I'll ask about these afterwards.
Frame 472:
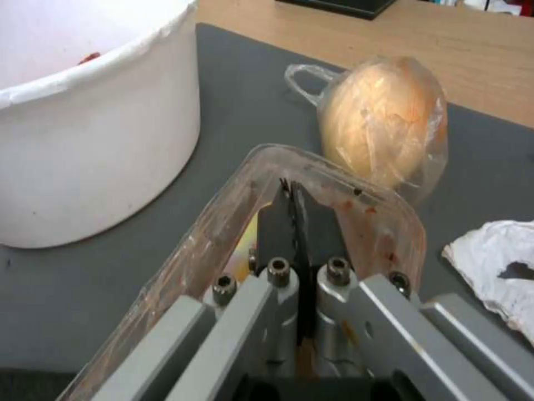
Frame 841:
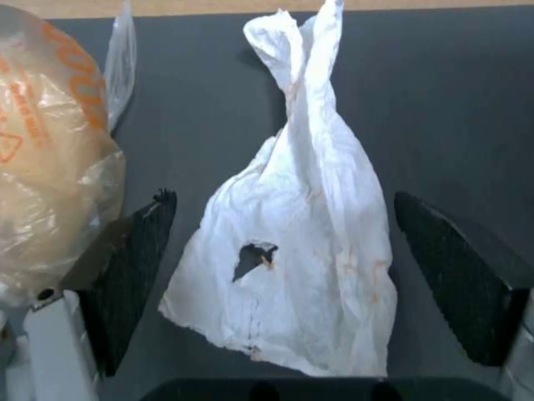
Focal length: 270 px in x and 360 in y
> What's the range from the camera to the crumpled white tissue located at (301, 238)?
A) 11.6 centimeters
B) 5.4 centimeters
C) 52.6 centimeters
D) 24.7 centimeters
A
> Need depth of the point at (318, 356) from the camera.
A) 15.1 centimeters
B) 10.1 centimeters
B
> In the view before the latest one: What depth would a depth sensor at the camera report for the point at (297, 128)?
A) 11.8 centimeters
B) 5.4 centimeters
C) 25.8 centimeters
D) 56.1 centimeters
C
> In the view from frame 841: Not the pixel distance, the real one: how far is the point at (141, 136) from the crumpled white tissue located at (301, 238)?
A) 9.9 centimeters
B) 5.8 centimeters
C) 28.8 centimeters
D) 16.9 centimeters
A
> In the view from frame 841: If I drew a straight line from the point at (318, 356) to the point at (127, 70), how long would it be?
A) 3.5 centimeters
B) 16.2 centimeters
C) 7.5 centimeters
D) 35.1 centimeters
B
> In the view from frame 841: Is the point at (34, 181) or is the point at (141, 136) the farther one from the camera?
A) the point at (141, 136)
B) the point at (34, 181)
A
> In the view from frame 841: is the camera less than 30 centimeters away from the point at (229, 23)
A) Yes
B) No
A
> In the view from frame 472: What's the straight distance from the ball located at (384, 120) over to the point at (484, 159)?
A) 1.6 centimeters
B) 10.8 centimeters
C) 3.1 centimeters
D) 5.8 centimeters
B
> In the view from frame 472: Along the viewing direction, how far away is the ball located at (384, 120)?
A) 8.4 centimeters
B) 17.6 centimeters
B
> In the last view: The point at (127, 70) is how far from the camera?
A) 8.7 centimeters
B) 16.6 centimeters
B
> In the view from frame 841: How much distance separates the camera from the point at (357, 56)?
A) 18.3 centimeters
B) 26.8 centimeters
A
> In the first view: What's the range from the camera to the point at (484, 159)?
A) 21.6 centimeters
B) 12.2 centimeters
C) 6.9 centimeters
A
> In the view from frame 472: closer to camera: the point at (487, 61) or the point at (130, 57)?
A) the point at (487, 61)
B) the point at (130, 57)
B
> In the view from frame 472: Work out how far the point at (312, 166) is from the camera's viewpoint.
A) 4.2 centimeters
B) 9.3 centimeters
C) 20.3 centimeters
C
